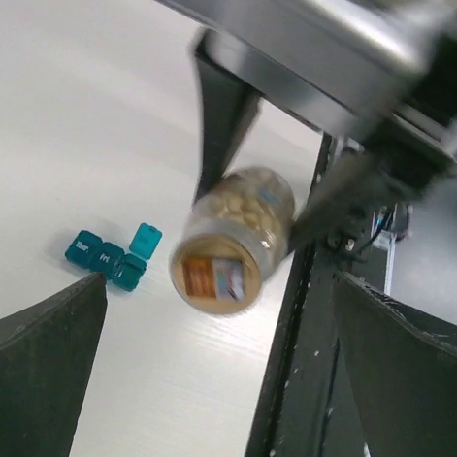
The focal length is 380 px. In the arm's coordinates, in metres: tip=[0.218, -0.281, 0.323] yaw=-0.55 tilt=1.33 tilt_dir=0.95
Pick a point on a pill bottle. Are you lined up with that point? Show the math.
Pill bottle: at (232, 247)
Spot straight below the gripper: (212, 289)
Gap right in the picture ~ 0.005 m
Gap up in the picture ~ 0.013 m
Picture right, in the arm's axes = (cos(yaw), sin(yaw)) = (cos(-0.55), sin(-0.55)) = (0.853, -0.523)
Picture up, in the arm's axes = (-sin(yaw), cos(yaw)) = (0.523, 0.853)
Move = gap right * picture right + gap up * picture up = 0.005 * (0.853, -0.523) + 0.013 * (0.523, 0.853) = (0.011, 0.008) m
Goal = tip + move = (0.218, -0.281) + (0.011, 0.008) = (0.229, -0.273) m
Distance to move = sqrt(0.011**2 + 0.008**2) = 0.014 m
Lined up (within 0.02 m)? 0.014 < 0.02, so yes
